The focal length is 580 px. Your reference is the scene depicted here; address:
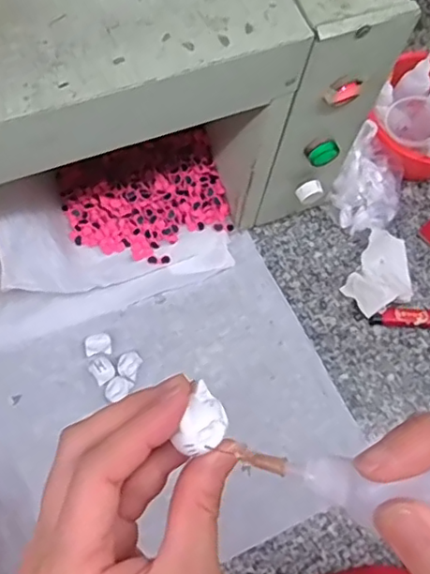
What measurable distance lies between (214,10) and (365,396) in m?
0.394

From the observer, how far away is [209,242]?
0.627m

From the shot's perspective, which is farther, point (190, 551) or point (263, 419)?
point (263, 419)

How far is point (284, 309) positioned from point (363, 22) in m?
0.304

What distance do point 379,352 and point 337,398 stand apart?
0.221 feet

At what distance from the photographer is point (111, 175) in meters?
0.633

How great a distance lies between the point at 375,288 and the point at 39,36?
40.7 cm

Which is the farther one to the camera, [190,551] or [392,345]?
[392,345]

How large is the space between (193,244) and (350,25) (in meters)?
0.286

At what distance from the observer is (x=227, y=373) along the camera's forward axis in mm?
595

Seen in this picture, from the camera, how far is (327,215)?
2.186 ft

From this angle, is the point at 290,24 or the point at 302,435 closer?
the point at 290,24

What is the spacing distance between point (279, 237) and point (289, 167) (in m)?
0.098

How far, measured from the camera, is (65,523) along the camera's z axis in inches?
7.59

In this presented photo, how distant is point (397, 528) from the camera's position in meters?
0.185

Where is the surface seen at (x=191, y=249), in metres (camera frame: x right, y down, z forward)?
(-0.025, -0.040, 0.622)

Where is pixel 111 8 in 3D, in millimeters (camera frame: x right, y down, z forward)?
(-68, -184, 377)

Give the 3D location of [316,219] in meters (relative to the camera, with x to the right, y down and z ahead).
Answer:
(0.114, -0.076, 0.667)

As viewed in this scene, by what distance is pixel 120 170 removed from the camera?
2.088ft

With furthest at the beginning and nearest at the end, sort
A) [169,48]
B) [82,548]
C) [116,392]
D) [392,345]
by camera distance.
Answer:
1. [392,345]
2. [116,392]
3. [169,48]
4. [82,548]

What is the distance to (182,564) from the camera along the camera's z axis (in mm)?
204

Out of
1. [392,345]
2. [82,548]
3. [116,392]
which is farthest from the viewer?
[392,345]

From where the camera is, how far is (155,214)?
0.614 m
